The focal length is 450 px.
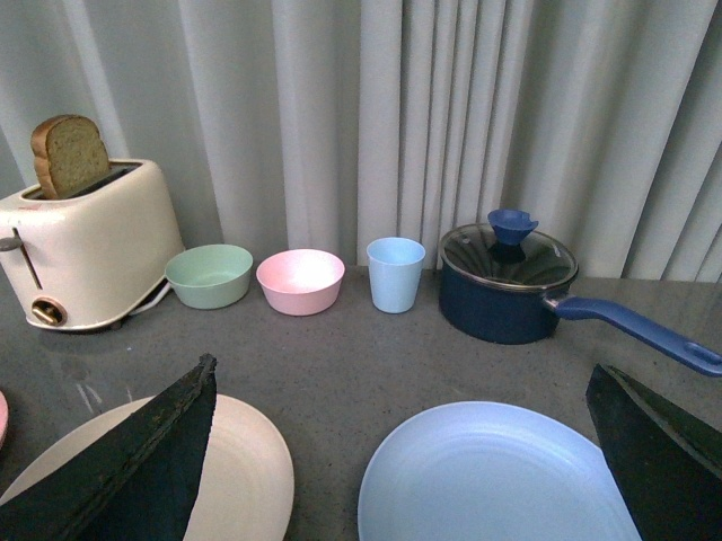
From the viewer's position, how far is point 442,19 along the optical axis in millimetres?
509

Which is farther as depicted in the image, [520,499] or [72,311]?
[72,311]

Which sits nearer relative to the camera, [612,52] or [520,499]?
[520,499]

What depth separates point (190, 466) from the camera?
8.6 cm

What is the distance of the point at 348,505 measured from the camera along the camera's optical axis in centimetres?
37.0

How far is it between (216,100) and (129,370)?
358mm

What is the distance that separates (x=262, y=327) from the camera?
57.5 centimetres

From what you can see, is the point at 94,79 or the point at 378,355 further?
the point at 94,79

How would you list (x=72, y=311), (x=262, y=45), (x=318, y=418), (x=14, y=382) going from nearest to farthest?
(x=318, y=418) → (x=14, y=382) → (x=72, y=311) → (x=262, y=45)

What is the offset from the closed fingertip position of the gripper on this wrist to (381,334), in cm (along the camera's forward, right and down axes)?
(46.8, 1.8, 5.1)

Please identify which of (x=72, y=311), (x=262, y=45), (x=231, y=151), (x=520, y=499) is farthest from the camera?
(x=231, y=151)

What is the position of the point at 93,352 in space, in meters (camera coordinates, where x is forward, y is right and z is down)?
(0.529, -0.318, 0.090)

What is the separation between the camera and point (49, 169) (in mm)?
535

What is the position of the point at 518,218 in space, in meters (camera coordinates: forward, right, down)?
(0.558, 0.195, -0.072)

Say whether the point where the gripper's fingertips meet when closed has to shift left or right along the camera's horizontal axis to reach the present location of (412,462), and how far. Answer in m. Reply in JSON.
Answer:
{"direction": "right", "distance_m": 0.036}

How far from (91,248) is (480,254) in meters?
0.463

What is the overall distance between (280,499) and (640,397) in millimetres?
320

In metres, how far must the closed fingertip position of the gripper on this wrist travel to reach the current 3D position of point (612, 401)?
0.045

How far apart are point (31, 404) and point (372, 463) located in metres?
0.364

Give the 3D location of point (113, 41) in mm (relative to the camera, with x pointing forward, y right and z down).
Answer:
(578, -323, -306)

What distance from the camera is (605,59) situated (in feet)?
1.766

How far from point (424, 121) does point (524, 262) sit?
0.220 metres

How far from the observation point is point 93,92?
0.613 m

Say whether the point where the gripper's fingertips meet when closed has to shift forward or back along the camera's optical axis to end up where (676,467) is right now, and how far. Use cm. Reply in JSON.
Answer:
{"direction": "back", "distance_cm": 2.5}

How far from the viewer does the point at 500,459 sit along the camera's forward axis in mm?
398

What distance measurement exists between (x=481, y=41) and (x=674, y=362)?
0.439 m

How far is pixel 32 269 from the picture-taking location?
0.504 m
